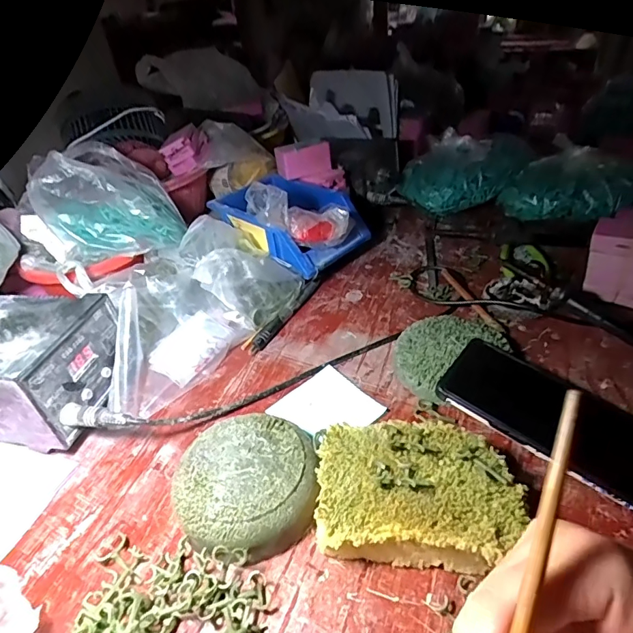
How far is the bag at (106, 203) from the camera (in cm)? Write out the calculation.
Endpoints: (35, 213), (161, 183)
Actual span ~ 14.9 cm
Span in pixels = sqrt((161 - 35)**2 + (213 - 183)**2) = 130 px
Focal length ~ 460 px
Distance from the camera = focal length * actual span / span in pixels = 460 * 14.9 / 130 = 52.7 cm
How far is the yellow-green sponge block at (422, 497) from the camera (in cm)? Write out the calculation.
Endpoints: (317, 497), (527, 497)
Actual span ~ 14.3 cm
Span in pixels = 527 - 317 = 210 px
Distance from the camera = focal length * actual span / span in pixels = 460 * 14.3 / 210 = 31.3 cm
